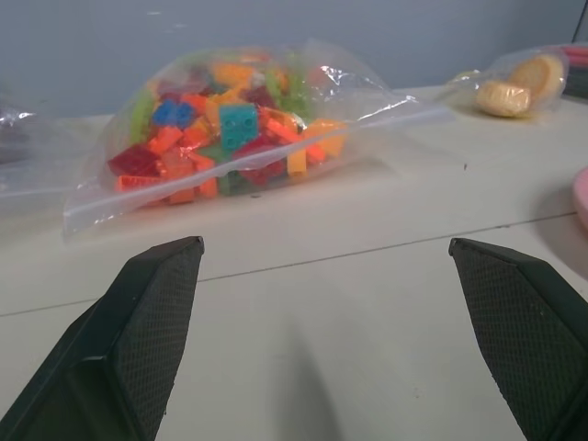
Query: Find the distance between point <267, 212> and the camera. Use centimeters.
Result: It's about 26.2 cm away.
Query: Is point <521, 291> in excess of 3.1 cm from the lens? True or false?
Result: true
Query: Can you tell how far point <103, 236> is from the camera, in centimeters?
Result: 24.2 cm.
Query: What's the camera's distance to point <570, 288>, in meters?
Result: Roughly 0.068 m from the viewpoint.
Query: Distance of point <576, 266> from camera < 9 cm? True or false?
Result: false
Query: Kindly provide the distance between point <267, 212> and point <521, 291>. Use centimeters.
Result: Somewhere around 20.1 cm.
